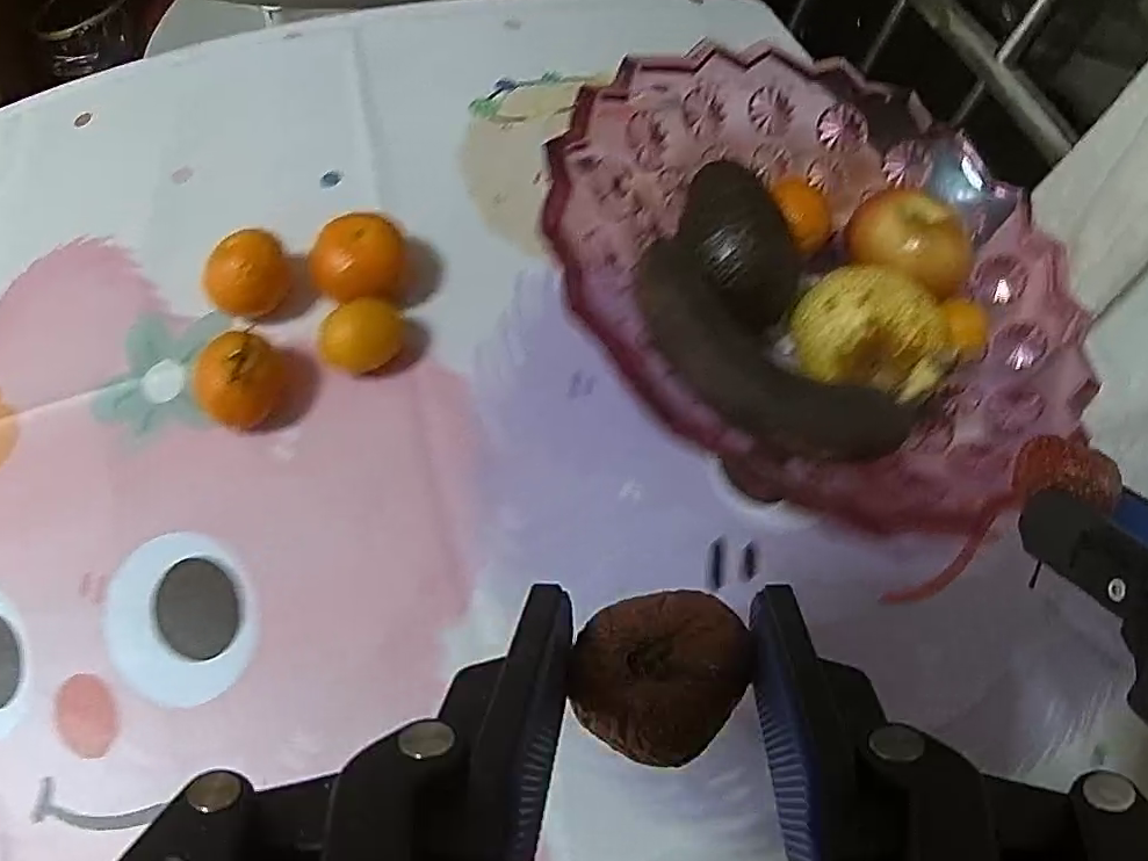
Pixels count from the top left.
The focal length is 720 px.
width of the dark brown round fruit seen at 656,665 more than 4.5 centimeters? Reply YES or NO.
NO

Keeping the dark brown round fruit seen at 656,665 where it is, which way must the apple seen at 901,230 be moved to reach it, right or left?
left

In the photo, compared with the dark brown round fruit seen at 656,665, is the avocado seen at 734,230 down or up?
up

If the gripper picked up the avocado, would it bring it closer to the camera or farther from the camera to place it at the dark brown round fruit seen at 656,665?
closer

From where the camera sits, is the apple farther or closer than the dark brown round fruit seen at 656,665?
farther

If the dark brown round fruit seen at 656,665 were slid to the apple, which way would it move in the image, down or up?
up

